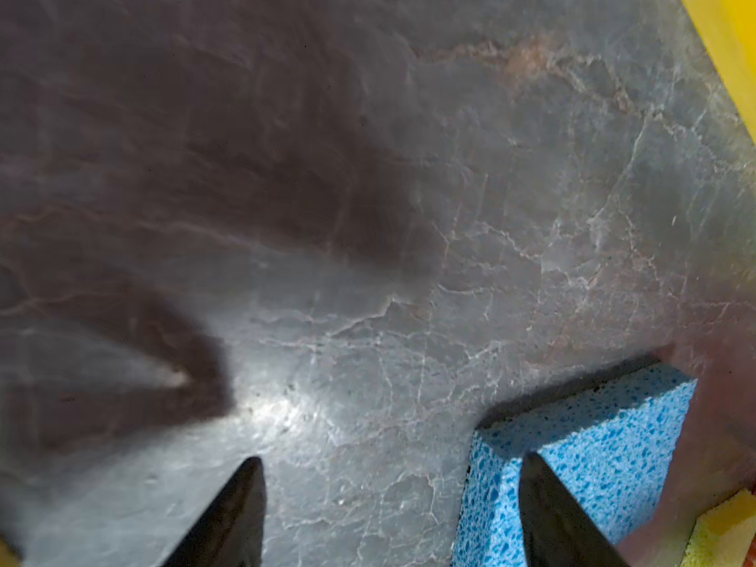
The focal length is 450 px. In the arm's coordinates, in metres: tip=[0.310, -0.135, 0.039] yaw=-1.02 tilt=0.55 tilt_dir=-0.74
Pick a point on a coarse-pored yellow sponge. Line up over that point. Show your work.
Coarse-pored yellow sponge: at (724, 529)
Going straight down, the gripper lands at: (329, 395)
Offset right in the image ≈ 0.274 m
Offset up in the image ≈ -0.202 m
Image right, in the arm's axes = (cos(yaw), sin(yaw)) = (cos(-1.02), sin(-1.02)) = (0.523, -0.852)
Image up, in the arm's axes = (-sin(yaw), cos(yaw)) = (0.852, 0.523)
Move = offset right * image right + offset up * image up = 0.274 * (0.523, -0.852) + (-0.202) * (0.852, 0.523) = (-0.029, -0.339) m
New position = tip + move = (0.310, -0.135) + (-0.029, -0.339) = (0.281, -0.474) m
Distance to move = sqrt((-0.029)^2 + (-0.339)^2) = 0.340 m
Already lined up (within 0.02 m)? 0.340 >= 0.02, so no
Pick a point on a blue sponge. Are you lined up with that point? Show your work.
Blue sponge: at (605, 435)
Going straight down, the gripper lands at: (329, 395)
Offset right in the image ≈ 0.106 m
Offset up in the image ≈ -0.050 m
Image right, in the arm's axes = (cos(yaw), sin(yaw)) = (cos(-1.02), sin(-1.02)) = (0.523, -0.852)
Image up, in the arm's axes = (-sin(yaw), cos(yaw)) = (0.852, 0.523)
Move = offset right * image right + offset up * image up = 0.106 * (0.523, -0.852) + (-0.050) * (0.852, 0.523) = (0.013, -0.116) m
New position = tip + move = (0.310, -0.135) + (0.013, -0.116) = (0.323, -0.251) m
Distance to move = sqrt(0.013^2 + (-0.116)^2) = 0.117 m
Lined up (within 0.02 m)? 0.117 >= 0.02, so no
